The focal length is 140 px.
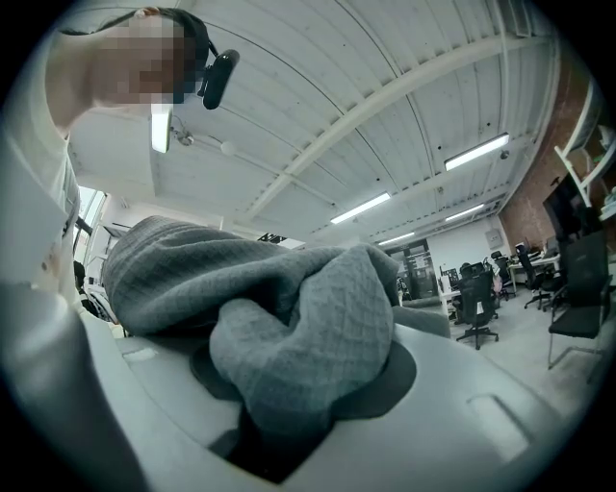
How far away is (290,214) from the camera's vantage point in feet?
11.222

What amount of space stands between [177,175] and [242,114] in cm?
154.9

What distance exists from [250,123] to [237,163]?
683 mm

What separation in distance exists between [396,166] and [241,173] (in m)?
2.504

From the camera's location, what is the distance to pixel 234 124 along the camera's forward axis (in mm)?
1309

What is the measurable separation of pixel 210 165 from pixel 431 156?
136.11 inches

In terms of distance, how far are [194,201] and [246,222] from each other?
3.954ft

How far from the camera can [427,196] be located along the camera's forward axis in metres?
2.782

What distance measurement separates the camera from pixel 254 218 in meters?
3.366

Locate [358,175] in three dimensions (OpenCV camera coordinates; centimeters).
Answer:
(89.0, -114.0, 224.7)

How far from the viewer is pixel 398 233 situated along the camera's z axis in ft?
14.543

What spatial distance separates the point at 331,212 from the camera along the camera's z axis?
344.2 cm

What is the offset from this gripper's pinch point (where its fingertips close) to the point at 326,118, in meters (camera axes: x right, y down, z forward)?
(0.250, -1.466, 1.248)

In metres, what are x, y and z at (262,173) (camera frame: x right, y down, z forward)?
(-0.672, -1.094, 2.116)

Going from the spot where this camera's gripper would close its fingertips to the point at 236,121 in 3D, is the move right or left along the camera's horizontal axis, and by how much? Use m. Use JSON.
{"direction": "left", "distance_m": 0.772}

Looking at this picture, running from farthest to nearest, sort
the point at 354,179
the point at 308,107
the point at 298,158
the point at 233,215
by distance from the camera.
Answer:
the point at 233,215, the point at 354,179, the point at 298,158, the point at 308,107

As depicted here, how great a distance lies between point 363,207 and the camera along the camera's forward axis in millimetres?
2398

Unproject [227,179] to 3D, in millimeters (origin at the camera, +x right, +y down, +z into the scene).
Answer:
(-1272, -1051, 2126)

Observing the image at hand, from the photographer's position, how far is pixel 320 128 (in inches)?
58.01

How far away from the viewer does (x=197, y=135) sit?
1.310 m

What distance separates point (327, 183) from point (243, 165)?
1.405 meters

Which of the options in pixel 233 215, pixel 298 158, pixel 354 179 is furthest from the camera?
pixel 233 215

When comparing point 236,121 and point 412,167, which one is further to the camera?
point 412,167

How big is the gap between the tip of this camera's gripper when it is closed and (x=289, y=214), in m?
3.411

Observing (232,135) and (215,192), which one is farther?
(215,192)

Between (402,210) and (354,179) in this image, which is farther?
(402,210)
